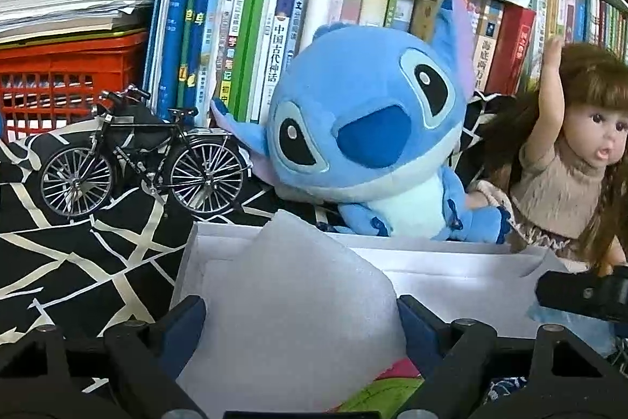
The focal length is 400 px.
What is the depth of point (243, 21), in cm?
32.0
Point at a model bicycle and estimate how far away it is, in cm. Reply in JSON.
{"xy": [143, 162], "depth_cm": 31.6}
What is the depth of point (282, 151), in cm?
27.6
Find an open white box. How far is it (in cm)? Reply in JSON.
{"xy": [456, 281], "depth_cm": 28.9}
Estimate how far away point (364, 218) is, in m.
0.298
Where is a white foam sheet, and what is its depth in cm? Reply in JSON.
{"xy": [294, 308], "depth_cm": 13.4}
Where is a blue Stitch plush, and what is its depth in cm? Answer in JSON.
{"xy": [375, 141], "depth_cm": 24.2}
